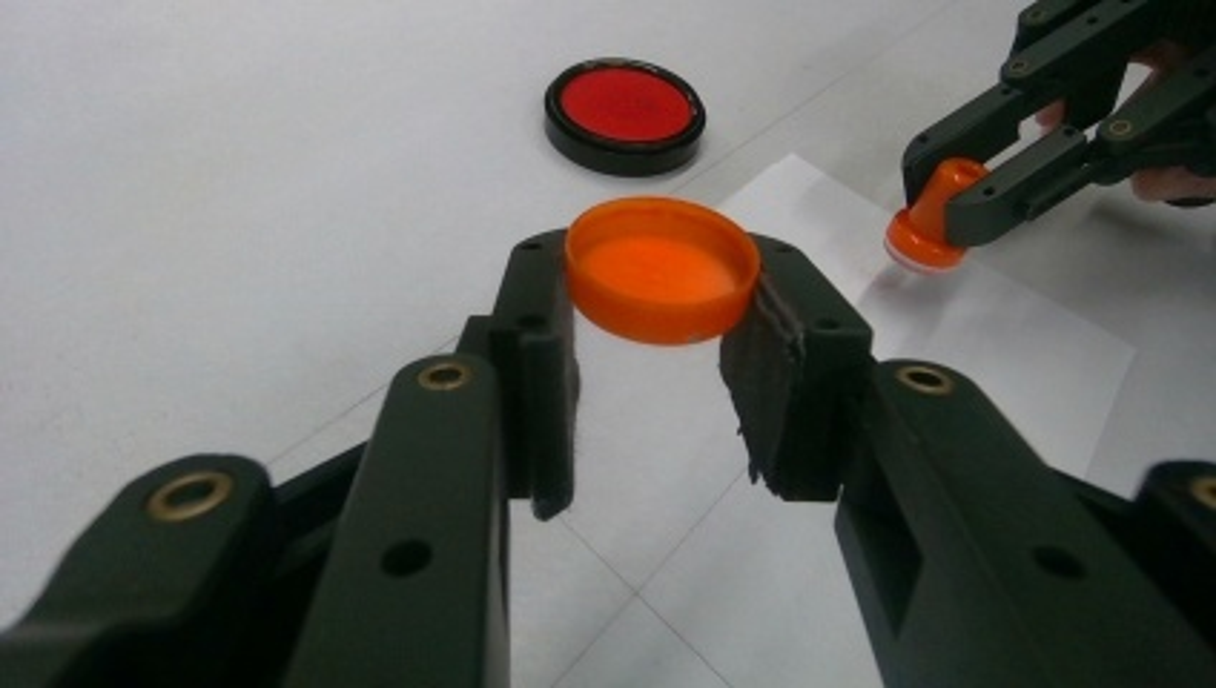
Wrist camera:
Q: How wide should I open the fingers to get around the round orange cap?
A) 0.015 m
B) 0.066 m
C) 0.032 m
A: C
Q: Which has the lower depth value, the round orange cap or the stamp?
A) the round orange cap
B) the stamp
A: A
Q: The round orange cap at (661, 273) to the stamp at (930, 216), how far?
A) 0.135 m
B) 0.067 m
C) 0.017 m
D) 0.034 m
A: A
